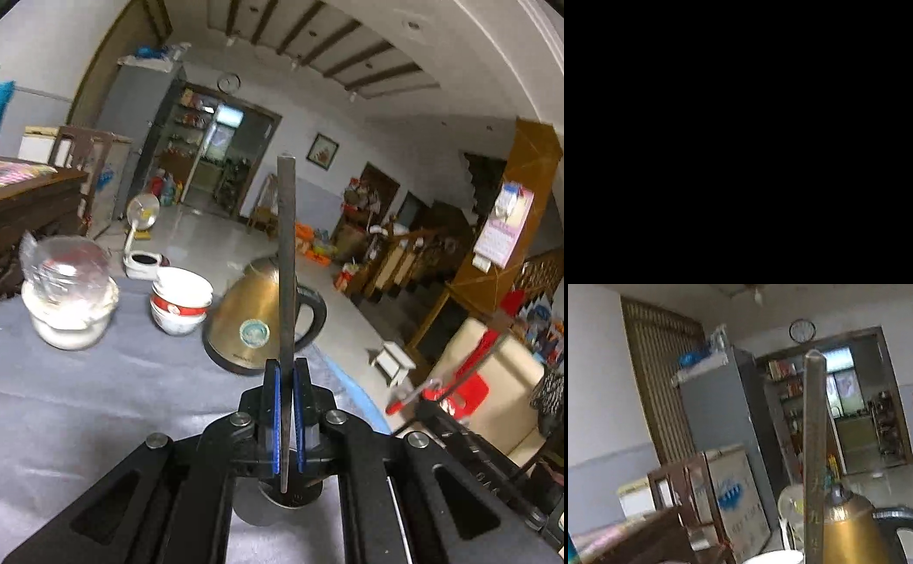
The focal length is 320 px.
**How far away does point (658, 443) sit from the point where this was shot? Answer in a sentence.**
The camera is 2.71 m from point (658, 443).

**What's the camera depth reading for point (606, 492)? Tell me briefly.**
2.00 m, roughly.

**quick q: point (632, 284) under 4.4 m from the cam?**
Yes

**distance from camera to point (758, 410)? Tell me briefly.**
About 3.25 m.

**How far off is point (758, 400) from whoever took this picture? Answer in a sentence.**
It's about 3.35 m away.

